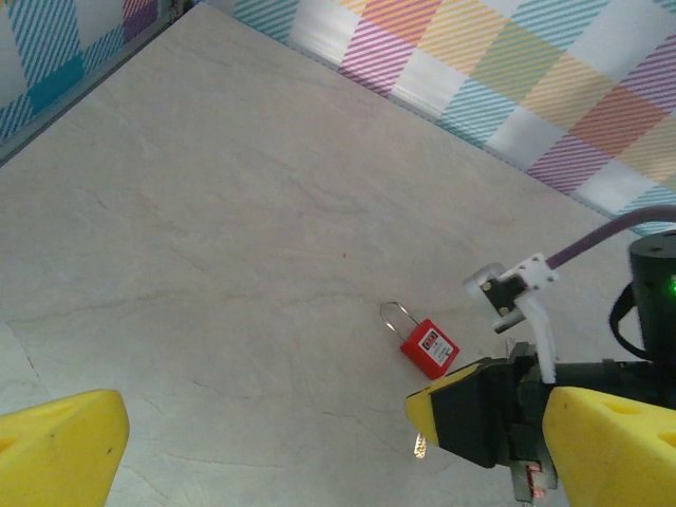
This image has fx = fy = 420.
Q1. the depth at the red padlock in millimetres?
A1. 396 mm

